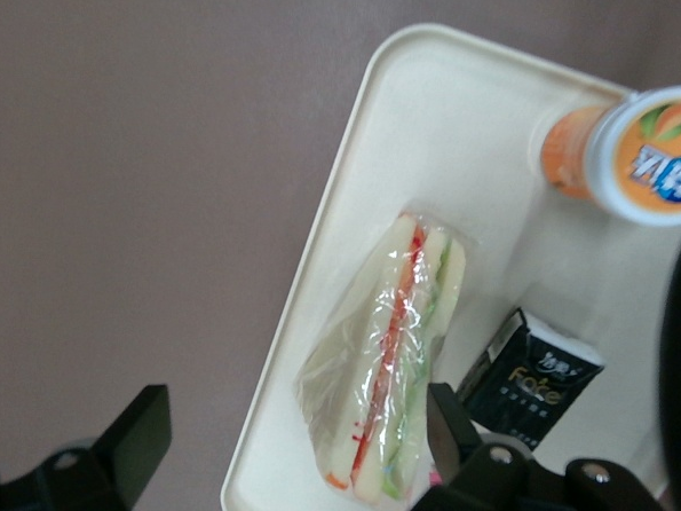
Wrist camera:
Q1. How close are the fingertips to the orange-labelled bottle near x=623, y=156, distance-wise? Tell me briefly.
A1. Measured from the fingertips, the orange-labelled bottle near x=623, y=156 is 153 mm away.

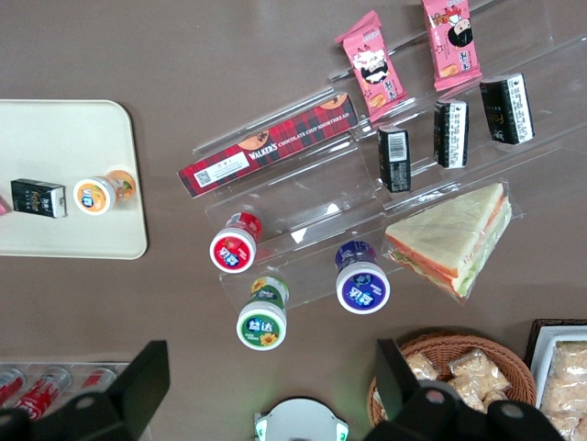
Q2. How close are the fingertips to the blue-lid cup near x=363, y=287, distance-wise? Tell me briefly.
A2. Measured from the fingertips, the blue-lid cup near x=363, y=287 is 225 mm away.

